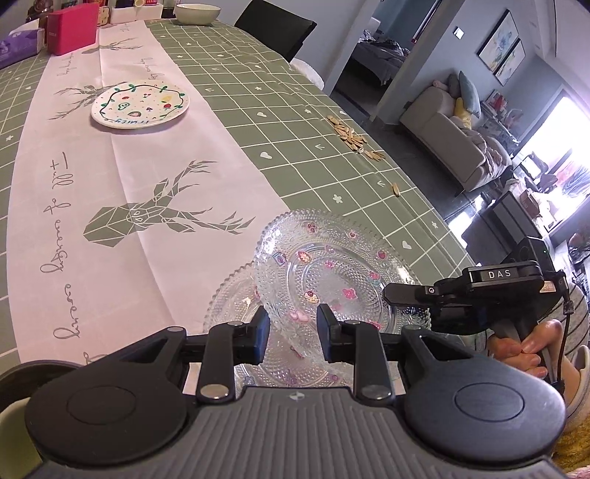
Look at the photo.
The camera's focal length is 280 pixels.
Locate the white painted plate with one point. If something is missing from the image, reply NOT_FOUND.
(140, 105)
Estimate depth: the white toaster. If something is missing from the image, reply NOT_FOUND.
NOT_FOUND
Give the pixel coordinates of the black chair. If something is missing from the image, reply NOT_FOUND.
(276, 27)
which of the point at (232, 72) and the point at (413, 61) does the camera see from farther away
The point at (413, 61).
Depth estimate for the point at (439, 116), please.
2.07 metres.
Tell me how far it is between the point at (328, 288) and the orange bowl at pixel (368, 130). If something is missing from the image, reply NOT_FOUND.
NOT_FOUND
